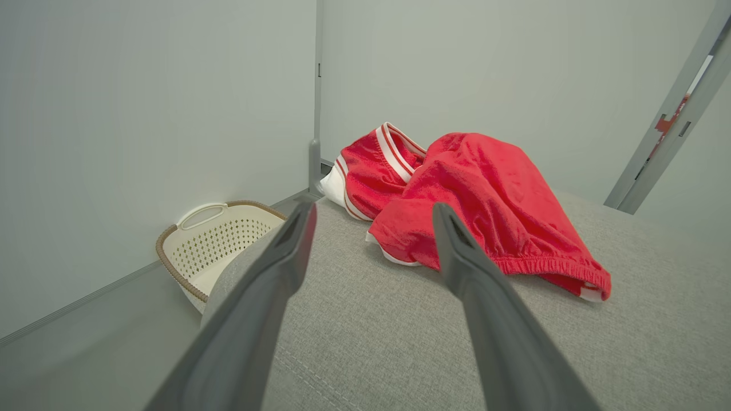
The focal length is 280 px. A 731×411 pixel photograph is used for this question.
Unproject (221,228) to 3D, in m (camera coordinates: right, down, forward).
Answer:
(-0.353, 0.055, 0.688)

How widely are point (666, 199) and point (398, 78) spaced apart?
0.762m

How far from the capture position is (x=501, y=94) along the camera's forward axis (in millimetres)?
733

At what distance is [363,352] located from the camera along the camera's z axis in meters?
0.219

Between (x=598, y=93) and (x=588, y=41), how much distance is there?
121mm

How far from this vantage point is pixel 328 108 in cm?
102.8

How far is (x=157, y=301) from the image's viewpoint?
560 mm

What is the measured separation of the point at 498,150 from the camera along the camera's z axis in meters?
0.340

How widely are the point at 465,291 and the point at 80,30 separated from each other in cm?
56.6

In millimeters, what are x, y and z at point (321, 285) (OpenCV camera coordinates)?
(-41, 74, 262)

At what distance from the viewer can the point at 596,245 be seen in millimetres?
336

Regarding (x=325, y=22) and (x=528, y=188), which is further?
(x=325, y=22)

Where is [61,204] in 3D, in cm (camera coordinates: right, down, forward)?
(-47.8, -0.1, 41.8)

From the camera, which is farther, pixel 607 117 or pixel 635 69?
pixel 607 117

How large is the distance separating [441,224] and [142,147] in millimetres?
581

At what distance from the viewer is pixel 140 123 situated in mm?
463

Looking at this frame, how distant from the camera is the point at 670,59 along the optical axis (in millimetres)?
542

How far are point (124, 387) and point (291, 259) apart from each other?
0.590 meters

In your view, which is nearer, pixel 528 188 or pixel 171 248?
pixel 528 188

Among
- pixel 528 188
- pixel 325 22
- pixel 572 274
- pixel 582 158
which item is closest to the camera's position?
pixel 572 274

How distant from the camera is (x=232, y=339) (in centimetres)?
5.9

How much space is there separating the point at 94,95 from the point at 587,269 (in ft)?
2.175

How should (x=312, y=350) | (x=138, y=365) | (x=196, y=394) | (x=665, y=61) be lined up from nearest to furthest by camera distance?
1. (x=196, y=394)
2. (x=312, y=350)
3. (x=138, y=365)
4. (x=665, y=61)
